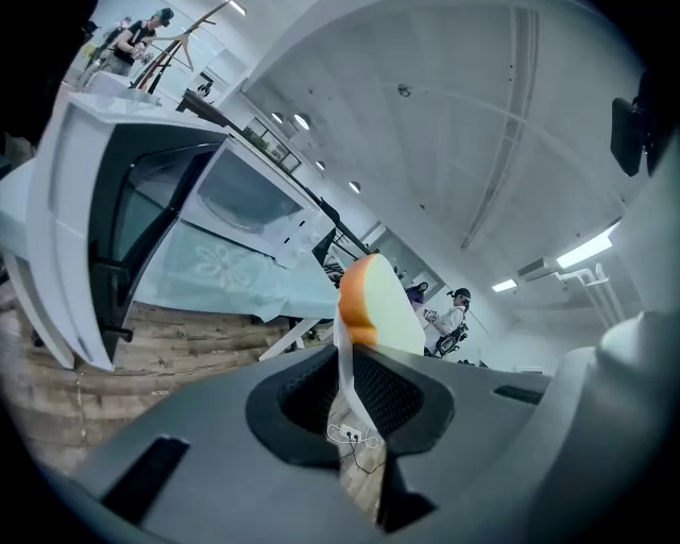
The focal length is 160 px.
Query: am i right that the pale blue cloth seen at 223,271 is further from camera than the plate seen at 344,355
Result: yes
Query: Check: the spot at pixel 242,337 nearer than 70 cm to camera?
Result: no
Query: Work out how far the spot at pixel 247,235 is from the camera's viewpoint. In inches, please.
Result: approximately 17.6 in
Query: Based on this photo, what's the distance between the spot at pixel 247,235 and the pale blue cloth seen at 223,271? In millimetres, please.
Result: approximately 155 mm
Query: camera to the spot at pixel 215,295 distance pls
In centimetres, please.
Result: approximately 30.5 cm
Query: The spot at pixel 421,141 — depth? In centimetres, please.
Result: approximately 267.9 cm
